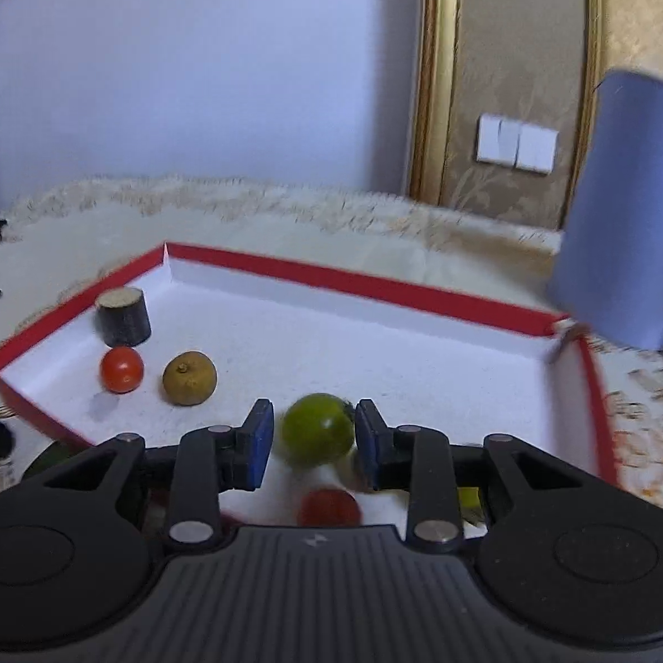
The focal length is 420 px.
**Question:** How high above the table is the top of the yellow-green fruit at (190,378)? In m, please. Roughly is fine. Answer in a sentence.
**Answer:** Measured up from the table, the highest point of the yellow-green fruit at (190,378) is at 0.03 metres.

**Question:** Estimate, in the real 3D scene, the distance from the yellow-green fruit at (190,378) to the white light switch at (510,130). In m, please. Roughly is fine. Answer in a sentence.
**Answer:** Measured point to point, the yellow-green fruit at (190,378) and the white light switch at (510,130) are 0.78 metres apart.

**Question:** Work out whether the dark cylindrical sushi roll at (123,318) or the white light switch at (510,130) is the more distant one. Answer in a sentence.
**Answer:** Between the dark cylindrical sushi roll at (123,318) and the white light switch at (510,130), the object deeper in the scene is the white light switch.

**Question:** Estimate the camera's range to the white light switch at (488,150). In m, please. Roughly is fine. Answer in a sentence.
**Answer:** Judging by eye, the white light switch at (488,150) is 0.73 metres from the camera.

